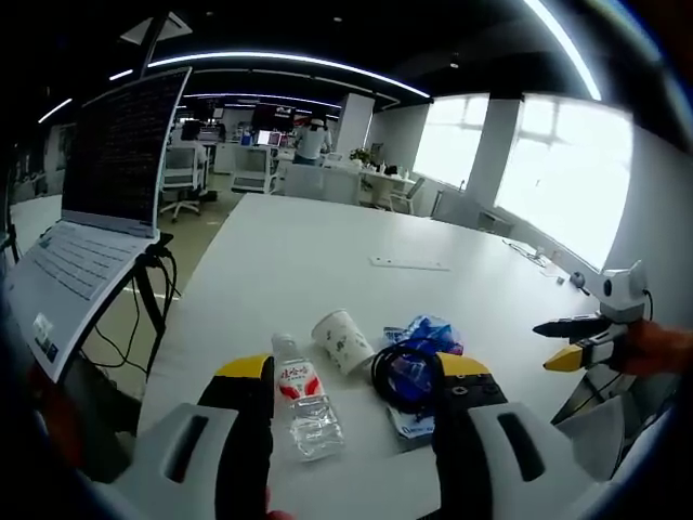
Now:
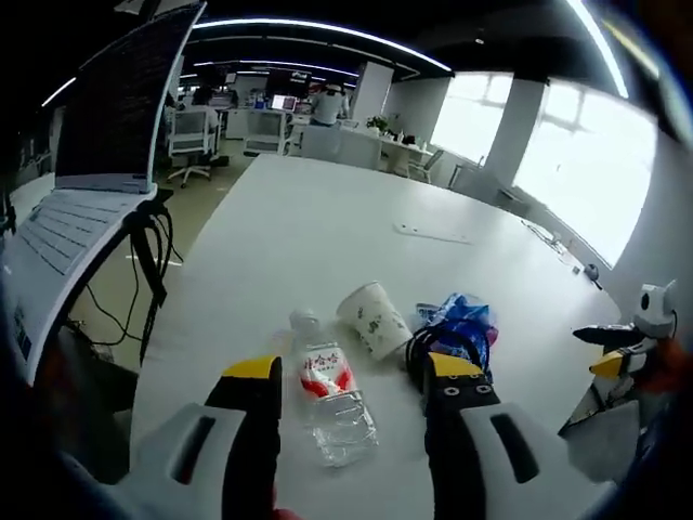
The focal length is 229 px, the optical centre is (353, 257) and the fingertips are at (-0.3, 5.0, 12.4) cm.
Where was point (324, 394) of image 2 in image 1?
[296, 397]
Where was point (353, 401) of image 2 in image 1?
[322, 403]
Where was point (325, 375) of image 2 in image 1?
[297, 382]
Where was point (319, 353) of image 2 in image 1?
[294, 366]
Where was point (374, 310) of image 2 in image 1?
[340, 332]
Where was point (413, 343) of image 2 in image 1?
[378, 360]
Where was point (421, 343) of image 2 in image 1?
[384, 360]
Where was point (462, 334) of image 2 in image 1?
[425, 351]
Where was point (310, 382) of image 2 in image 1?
[286, 388]
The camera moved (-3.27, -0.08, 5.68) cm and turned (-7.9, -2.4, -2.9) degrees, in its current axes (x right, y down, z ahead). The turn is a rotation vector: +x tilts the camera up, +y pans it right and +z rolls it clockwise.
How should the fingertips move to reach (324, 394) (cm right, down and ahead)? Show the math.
Same point in image 1: (296, 397)
Lens distortion: too large to triangulate
Estimated depth ≈ 16.7 cm
Right of the camera ≈ -2.4 cm
Down from the camera ≈ 11.6 cm
From the fingertips = (right, down, depth) − fingertips = (-2.4, 11.6, 16.7) − (-0.3, 5.0, 12.4) = (-2.1, 6.6, 4.3) cm
Is that point where the fingertips would close? no
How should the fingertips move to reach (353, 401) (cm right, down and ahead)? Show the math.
Same point in image 1: (322, 403)
Lens distortion: too large to triangulate
Estimated depth ≈ 16.9 cm
Right of the camera ≈ 0.0 cm
Down from the camera ≈ 12.4 cm
From the fingertips = (right, down, depth) − fingertips = (0.0, 12.4, 16.9) − (-0.3, 5.0, 12.4) = (0.3, 7.4, 4.5) cm
Is that point where the fingertips would close? no
